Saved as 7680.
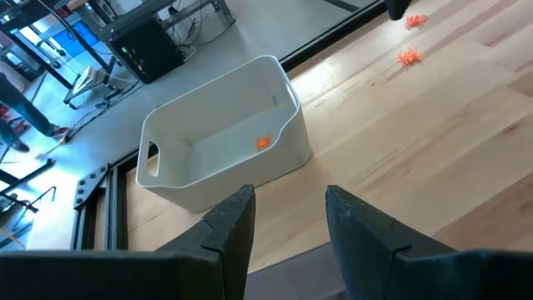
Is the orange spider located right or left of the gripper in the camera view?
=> right
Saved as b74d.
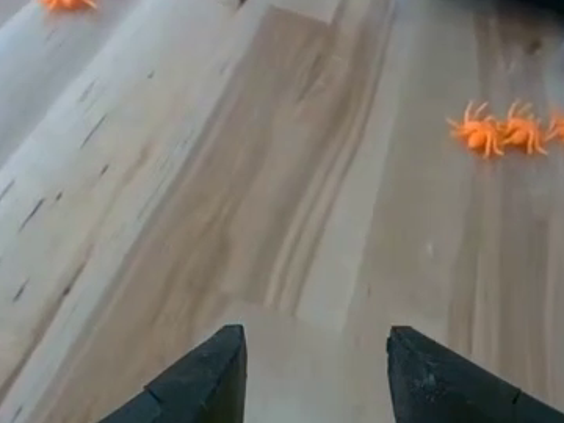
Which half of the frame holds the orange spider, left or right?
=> right
